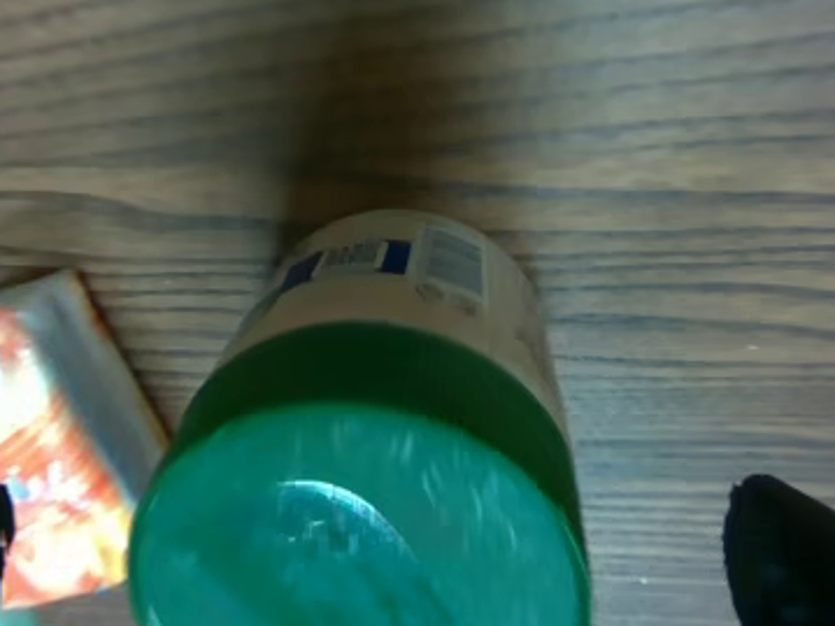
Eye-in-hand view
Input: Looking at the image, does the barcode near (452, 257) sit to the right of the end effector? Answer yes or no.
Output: Yes
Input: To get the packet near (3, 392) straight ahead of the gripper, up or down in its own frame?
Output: It's down.
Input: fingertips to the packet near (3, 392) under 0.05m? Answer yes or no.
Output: No
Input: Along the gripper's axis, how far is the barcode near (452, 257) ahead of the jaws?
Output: Around 0.06m forward.
